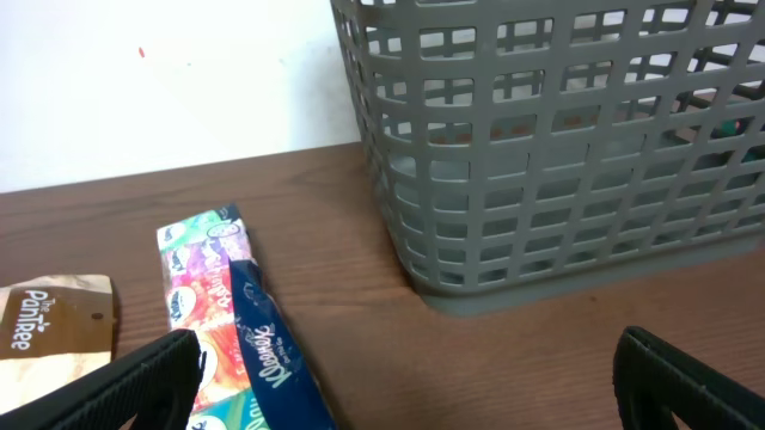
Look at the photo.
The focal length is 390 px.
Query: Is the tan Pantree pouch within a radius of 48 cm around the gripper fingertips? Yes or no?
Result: Yes.
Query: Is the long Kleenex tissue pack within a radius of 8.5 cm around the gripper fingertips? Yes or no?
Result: No.
